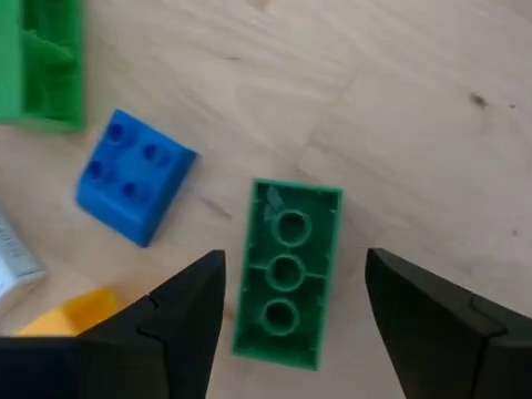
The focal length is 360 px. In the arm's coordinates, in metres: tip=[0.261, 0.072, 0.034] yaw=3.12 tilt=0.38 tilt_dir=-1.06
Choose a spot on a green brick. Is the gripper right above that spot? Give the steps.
Green brick: pixel (296, 208)
Going straight down, the gripper lands at: (298, 254)
Offset right in the image ≈ 0.000 m
Offset up in the image ≈ 0.015 m
Image right, in the arm's axes = (cos(yaw), sin(yaw)) = (cos(3.12), sin(3.12)) = (-1.000, 0.022)
Image up, in the arm's axes = (-sin(yaw), cos(yaw)) = (-0.022, -1.000)
Move = offset right · image right + offset up · image up = 0.000 · (-1.000, 0.022) + 0.015 · (-0.022, -1.000) = (0.000, -0.015) m
New position = tip + move = (0.261, 0.072) + (0.000, -0.015) = (0.261, 0.057) m
Distance to move = √(0.000² + (-0.015)²) = 0.015 m
Lined up (within 0.02 m)? 0.015 < 0.02, so yes
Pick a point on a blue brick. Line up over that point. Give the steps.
Blue brick: pixel (139, 165)
Going straight down, the gripper lands at: (298, 254)
Offset right in the image ≈ -0.061 m
Offset up in the image ≈ 0.031 m
Image right, in the arm's axes = (cos(yaw), sin(yaw)) = (cos(3.12), sin(3.12)) = (-1.000, 0.022)
Image up, in the arm's axes = (-sin(yaw), cos(yaw)) = (-0.022, -1.000)
Move = offset right · image right + offset up · image up = -0.061 · (-1.000, 0.022) + 0.031 · (-0.022, -1.000) = (0.060, -0.032) m
New position = tip + move = (0.261, 0.072) + (0.060, -0.032) = (0.321, 0.040) m
Distance to move = √(0.060² + (-0.032)²) = 0.068 m
Lined up before the move (within 0.02 m)? 0.068 ≥ 0.02, so no
